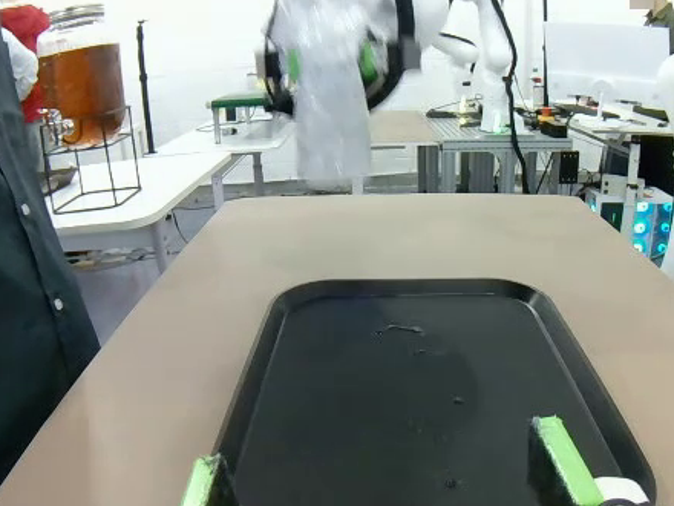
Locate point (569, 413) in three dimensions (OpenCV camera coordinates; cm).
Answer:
(16.3, 11.2, 35.6)

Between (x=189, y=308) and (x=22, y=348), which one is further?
(x=189, y=308)

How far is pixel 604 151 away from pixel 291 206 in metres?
2.354

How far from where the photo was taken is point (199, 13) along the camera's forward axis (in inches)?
133.03

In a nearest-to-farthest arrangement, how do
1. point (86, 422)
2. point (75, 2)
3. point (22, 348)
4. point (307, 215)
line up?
point (86, 422), point (22, 348), point (307, 215), point (75, 2)

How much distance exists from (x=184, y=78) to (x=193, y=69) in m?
0.091

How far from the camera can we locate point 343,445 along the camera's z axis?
0.346m

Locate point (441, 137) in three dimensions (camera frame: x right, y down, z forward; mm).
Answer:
(433, -484, 2251)

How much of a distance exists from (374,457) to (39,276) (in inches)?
13.07

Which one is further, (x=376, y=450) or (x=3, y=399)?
(x=3, y=399)

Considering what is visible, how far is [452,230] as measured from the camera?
717mm

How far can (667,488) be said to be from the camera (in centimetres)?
27.8

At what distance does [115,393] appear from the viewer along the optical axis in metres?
0.411

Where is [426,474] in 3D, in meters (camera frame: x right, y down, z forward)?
(0.054, 0.134, 0.315)

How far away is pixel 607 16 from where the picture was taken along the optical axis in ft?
10.268

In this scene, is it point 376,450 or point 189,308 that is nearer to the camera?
point 376,450

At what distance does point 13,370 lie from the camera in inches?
16.19

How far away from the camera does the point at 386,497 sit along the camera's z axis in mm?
300

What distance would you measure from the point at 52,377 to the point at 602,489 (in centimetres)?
48.5

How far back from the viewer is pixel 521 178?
2415 mm

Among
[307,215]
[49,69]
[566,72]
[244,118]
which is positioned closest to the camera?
[307,215]

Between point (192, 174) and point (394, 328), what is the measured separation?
0.793 m

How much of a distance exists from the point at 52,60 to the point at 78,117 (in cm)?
11.6
